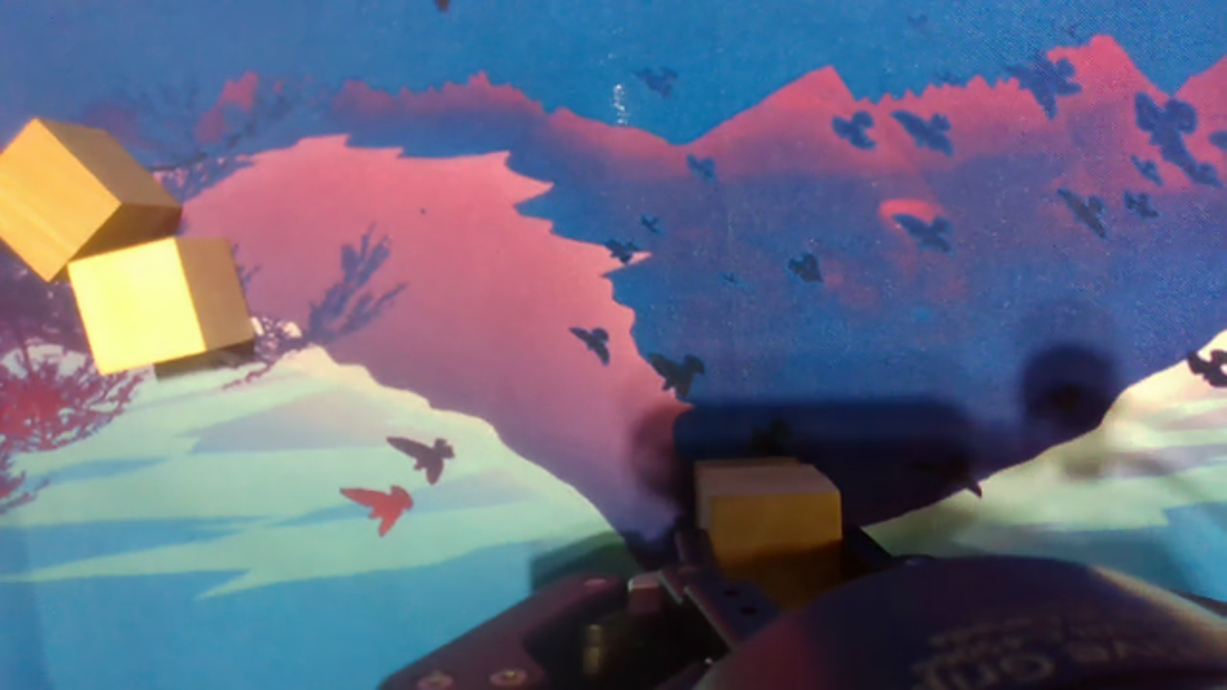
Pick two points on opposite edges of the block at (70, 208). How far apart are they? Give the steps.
Real size ≈ 3.8 cm
Opposite edges: (22, 257), (125, 154)
Size in the image = sqrt((125 - 22)^2 + (257 - 154)^2) = 146 px
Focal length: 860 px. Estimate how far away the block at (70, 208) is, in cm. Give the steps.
Depth = focal length * real size / size in the image = 860 * 3.8 / 146 = 22.4 cm
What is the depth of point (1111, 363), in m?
0.249
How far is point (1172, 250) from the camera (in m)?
0.245
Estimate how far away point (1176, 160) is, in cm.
24.2
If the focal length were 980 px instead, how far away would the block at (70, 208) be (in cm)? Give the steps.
Depth = focal length * real size / size in the image = 980 * 3.8 / 146 = 25.5 cm
